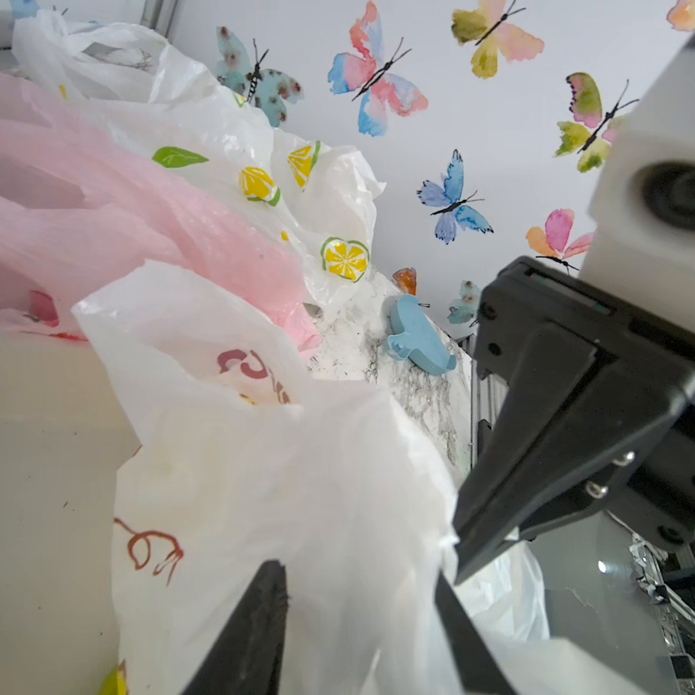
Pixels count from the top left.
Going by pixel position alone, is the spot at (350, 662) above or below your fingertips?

below

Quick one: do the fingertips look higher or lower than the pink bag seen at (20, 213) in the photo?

lower

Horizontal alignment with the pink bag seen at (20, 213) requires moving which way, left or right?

left

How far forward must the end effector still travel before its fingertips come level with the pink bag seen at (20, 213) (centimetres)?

approx. 13 cm

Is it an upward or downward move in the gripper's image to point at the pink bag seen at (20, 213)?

up

